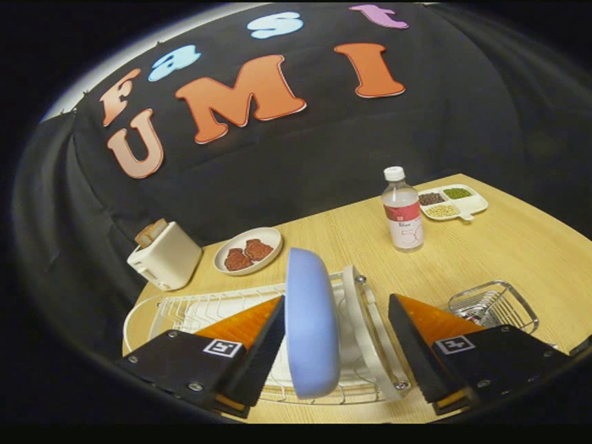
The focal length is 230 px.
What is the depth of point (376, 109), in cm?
52.7
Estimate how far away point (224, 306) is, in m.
0.363
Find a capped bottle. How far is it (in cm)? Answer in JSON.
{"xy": [402, 210], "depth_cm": 33.3}
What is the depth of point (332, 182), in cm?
63.3
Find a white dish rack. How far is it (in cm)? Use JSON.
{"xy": [193, 310], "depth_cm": 37.3}
